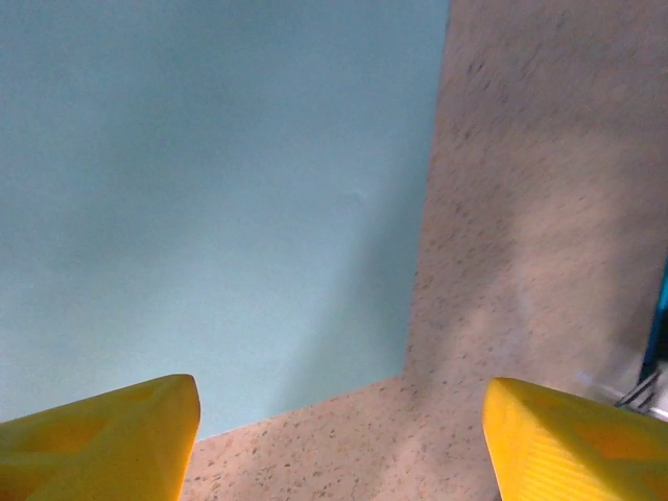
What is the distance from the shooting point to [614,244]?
36.1cm

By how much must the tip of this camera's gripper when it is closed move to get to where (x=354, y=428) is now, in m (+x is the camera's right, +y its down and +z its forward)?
(0.009, 0.057, 0.114)

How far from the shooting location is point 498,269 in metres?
0.254

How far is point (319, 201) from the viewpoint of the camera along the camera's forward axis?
164 millimetres

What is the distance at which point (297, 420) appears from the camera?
0.183 meters

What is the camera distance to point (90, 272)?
0.396ft

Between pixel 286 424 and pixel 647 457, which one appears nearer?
pixel 647 457

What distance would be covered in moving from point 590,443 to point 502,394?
0.057ft

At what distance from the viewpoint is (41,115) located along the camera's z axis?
0.106 meters

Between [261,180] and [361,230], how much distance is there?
53 mm

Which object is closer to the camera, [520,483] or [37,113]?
[520,483]

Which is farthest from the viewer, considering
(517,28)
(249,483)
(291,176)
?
(517,28)

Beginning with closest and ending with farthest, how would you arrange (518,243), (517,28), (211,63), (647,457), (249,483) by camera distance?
(647,457) < (211,63) < (249,483) < (517,28) < (518,243)

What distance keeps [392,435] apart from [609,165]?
26.7 cm

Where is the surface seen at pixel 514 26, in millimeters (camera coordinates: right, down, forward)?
(95, -117, 211)

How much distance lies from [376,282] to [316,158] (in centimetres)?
6.7

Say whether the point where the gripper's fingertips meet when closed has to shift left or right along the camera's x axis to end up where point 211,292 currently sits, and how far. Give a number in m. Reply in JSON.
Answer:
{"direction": "left", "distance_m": 0.045}

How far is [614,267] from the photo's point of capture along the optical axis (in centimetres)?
37.4

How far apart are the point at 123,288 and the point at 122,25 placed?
0.076 metres

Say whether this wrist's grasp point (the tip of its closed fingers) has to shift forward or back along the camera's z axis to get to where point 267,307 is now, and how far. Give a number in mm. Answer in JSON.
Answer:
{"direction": "forward", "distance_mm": 67}

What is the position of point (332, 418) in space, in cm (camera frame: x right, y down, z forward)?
(-0.1, 8.1, 19.6)

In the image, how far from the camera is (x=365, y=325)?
7.68 inches

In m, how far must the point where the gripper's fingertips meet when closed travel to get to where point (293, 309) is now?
0.077

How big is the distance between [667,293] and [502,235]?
0.405m

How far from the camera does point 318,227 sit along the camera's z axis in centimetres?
16.6

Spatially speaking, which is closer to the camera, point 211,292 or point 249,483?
point 211,292

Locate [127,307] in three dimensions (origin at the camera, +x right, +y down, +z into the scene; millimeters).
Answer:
(-66, 18, 129)
